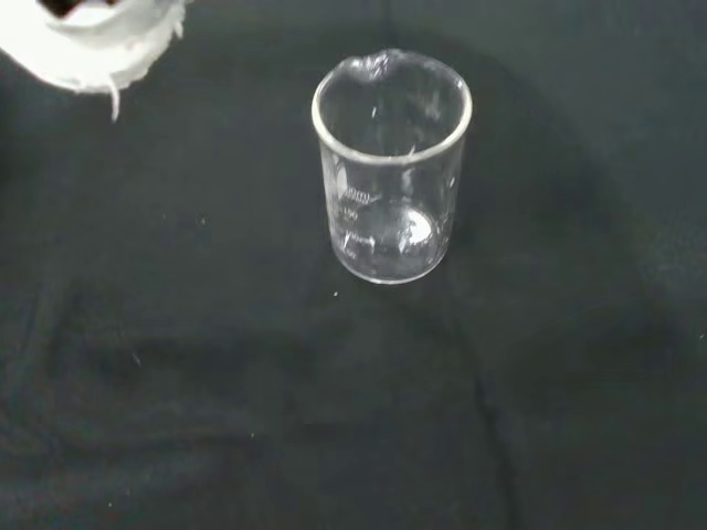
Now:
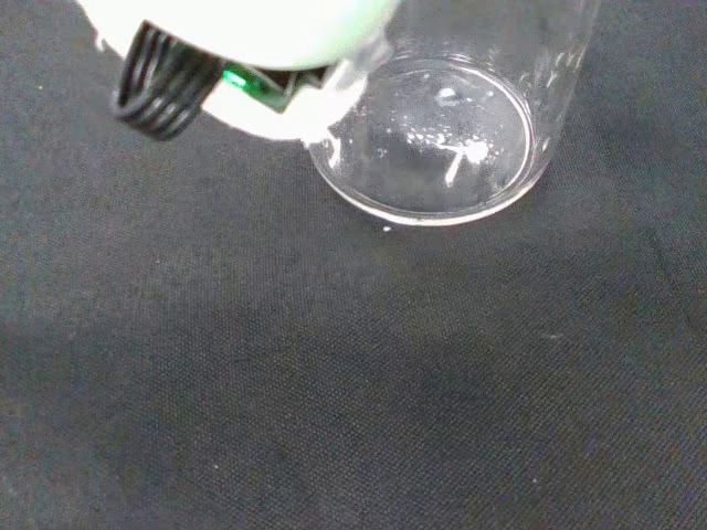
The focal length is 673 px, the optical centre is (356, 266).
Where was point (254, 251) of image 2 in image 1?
[273, 304]
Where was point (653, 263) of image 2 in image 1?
[452, 314]
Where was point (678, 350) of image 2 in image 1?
[455, 353]
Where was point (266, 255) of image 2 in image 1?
[278, 307]
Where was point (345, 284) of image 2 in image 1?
[314, 321]
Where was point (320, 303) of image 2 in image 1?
[303, 330]
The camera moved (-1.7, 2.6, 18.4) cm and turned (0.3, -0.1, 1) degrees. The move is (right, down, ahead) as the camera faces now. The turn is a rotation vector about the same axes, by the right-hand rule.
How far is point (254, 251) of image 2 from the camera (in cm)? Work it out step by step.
In image 1: (273, 304)
Lens distortion: small
With the camera's turn undone = (273, 304) rotated by (-0.3, 0.1, -1) degrees = (275, 309)
Parallax in y = 309 − 251 = 58 px
Pixels from centre = 309 − 266 = 43 px
Depth = (focal length × move down − pixels from centre × move ahead) / parallax = (673 × 2.6 − 43 × 18.4) / 58 = (1749.8 − 791.2) / 58 = 958.6 / 58 = 16.5 cm
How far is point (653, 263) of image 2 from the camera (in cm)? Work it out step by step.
In image 1: (452, 314)
Lens distortion: small
With the camera's turn undone = (452, 314) rotated by (-0.3, 0.1, -1) degrees = (454, 316)
Parallax in x = 454 − 653 = -199 px
Pixels from centre = 454 − 356 = 98 px
Depth = (focal length × move right − pixels from centre × move ahead) / parallax = (673 × (-1.7) − 98 × 18.4) / (-199) = (-1144.1 − 1803.2) / (-199) = -2947.3 / (-199) = 14.8 cm
